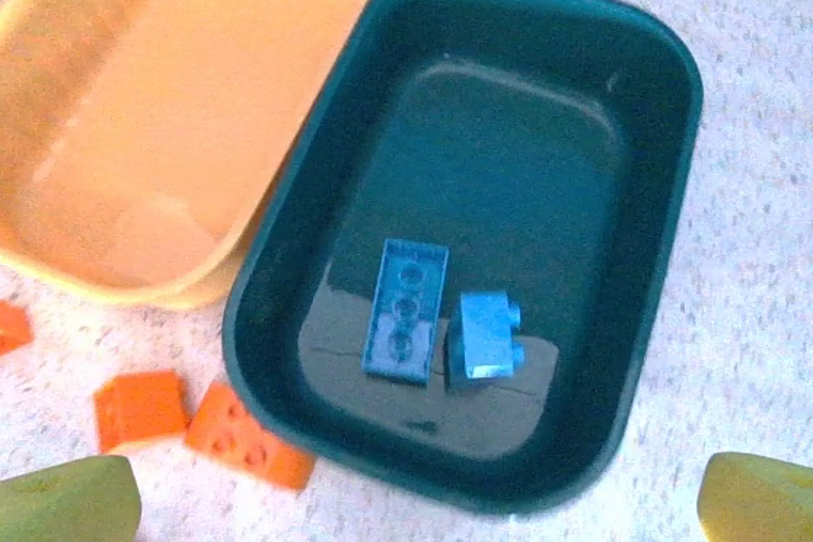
If the orange sloped brick seen at (223, 433) and the small blue lego seen at (411, 280) were packed in a box in reverse order from how the photo shows them, which side would the orange sloped brick seen at (223, 433) be on, left or right?
=> Right.
If the orange sloped brick seen at (223, 433) slid straight toward the gripper, which way would it move across this image, left or right?
=> Right.
